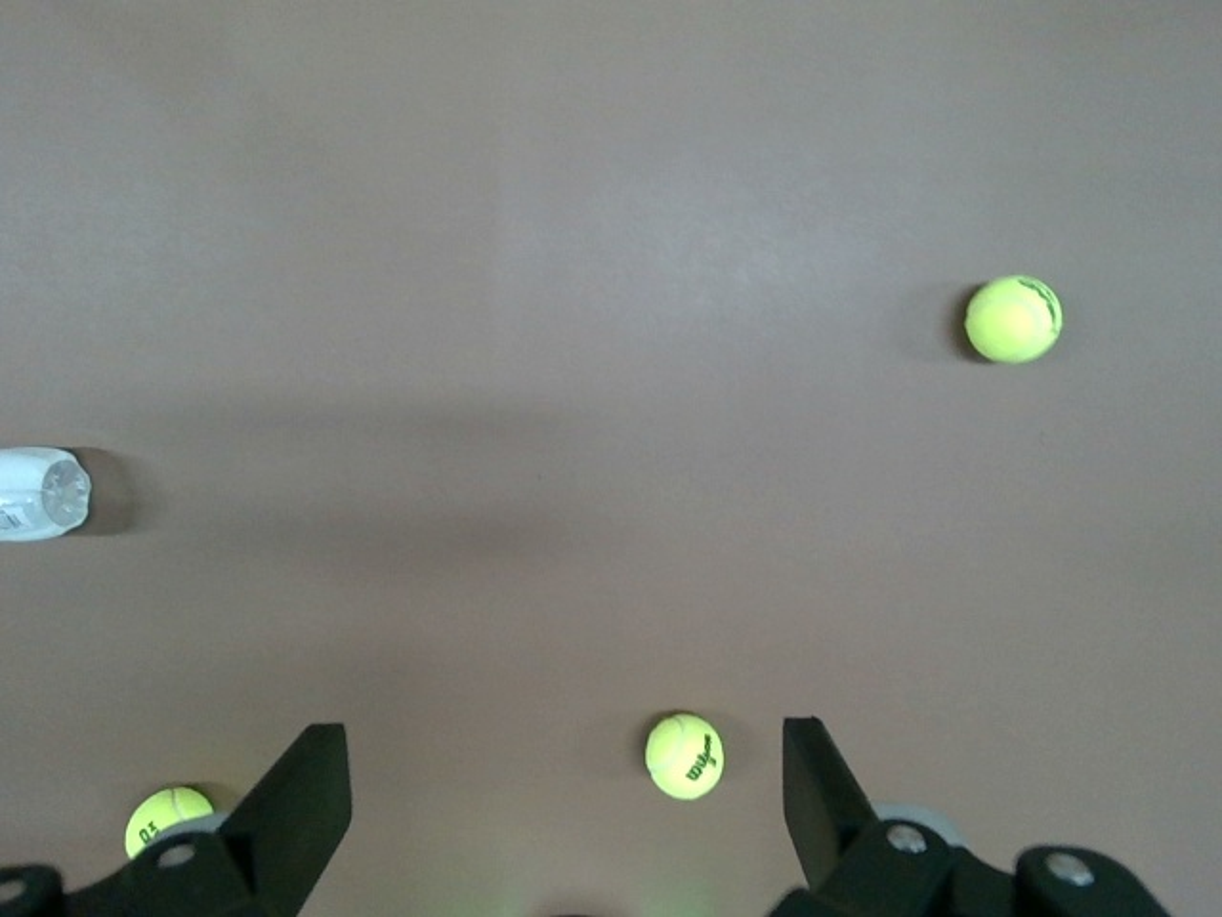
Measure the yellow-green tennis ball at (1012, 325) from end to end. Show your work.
True span: about 6.5 cm
Opposite edges: (1012, 277), (1012, 362)
Span in pixels = 362 - 277 = 85 px
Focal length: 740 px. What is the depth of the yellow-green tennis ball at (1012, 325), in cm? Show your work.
Distance = focal length * true span / span in pixels = 740 * 6.5 / 85 = 56.6 cm
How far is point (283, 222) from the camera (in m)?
0.588
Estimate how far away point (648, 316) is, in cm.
60.8
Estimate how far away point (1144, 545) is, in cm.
65.6
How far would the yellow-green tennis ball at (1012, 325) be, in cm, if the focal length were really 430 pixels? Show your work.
Distance = focal length * true span / span in pixels = 430 * 6.5 / 85 = 32.9 cm
